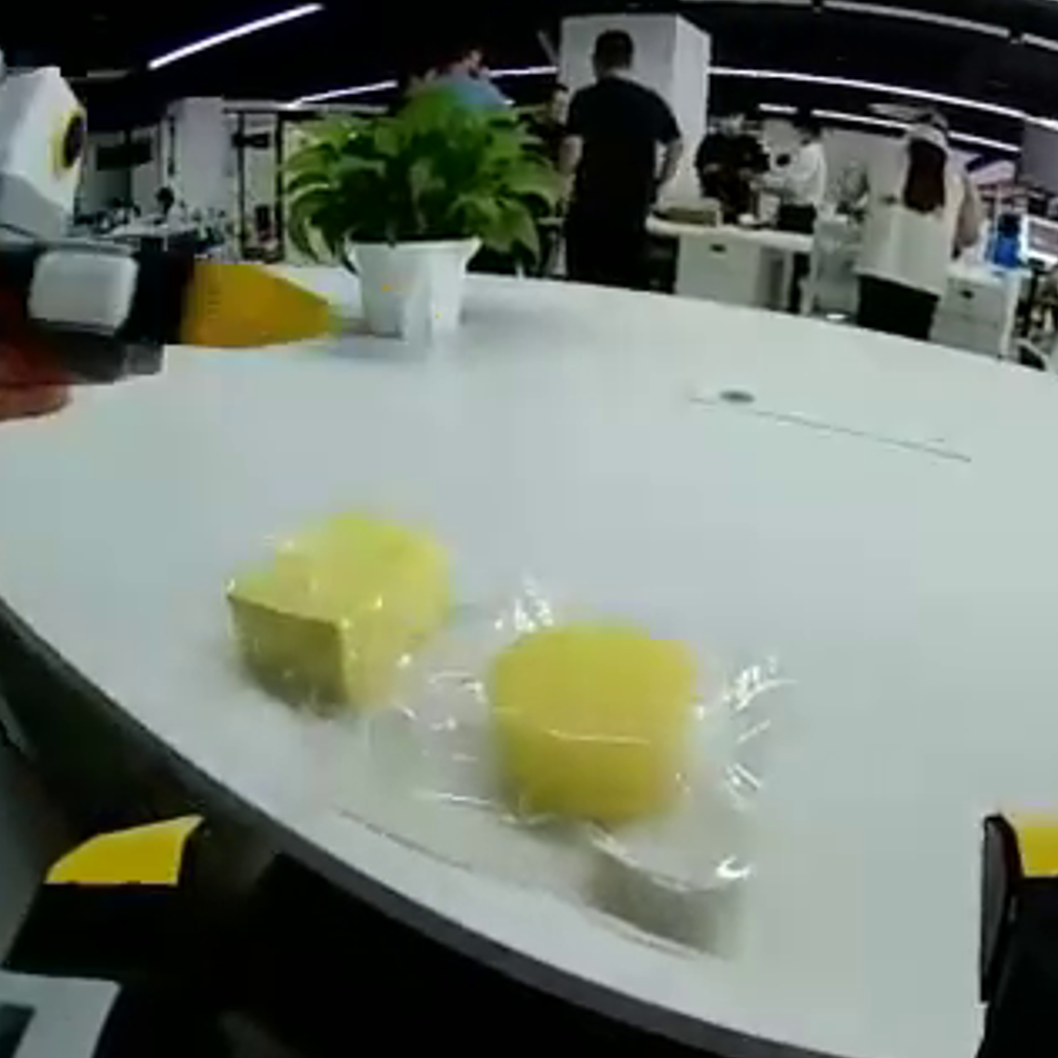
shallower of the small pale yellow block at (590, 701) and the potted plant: the small pale yellow block
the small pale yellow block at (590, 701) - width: 7 centimeters
